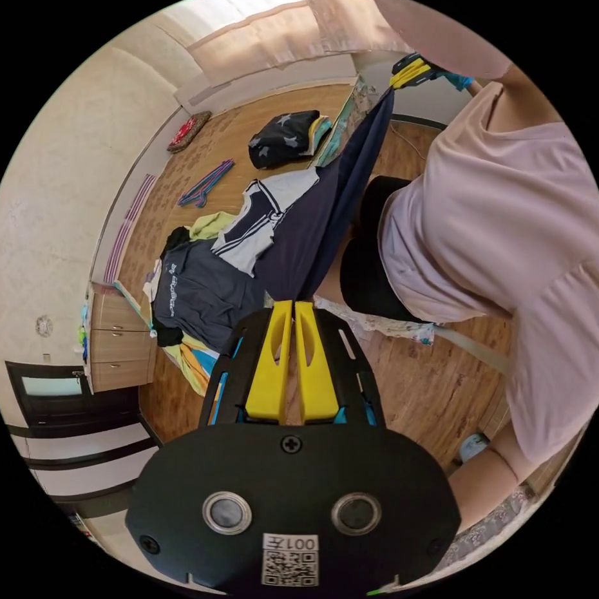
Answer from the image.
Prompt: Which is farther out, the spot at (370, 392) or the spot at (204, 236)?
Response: The spot at (204, 236).

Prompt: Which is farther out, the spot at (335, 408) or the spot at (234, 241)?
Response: The spot at (234, 241).

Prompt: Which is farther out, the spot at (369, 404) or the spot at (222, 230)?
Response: The spot at (222, 230).

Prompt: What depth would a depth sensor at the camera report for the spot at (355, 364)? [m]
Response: 0.078 meters.

